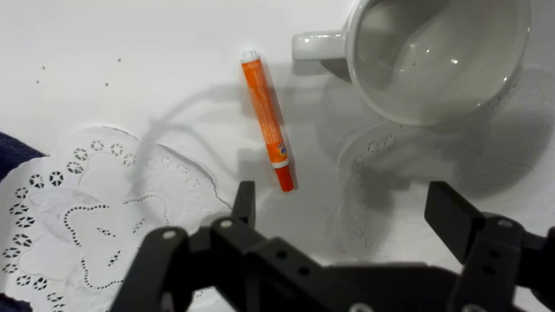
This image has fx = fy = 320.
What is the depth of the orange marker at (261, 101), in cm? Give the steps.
Actual span ≈ 13.4 cm
Edges: (247, 51), (287, 191)
Apparent span = sqrt((287 - 247)^2 + (191 - 51)^2) = 146 px
Distance = focal length * actual span / apparent span = 320 * 13.4 / 146 = 29.4 cm
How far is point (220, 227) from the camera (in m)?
0.112
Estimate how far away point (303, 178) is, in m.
0.315
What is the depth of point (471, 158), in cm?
30.0
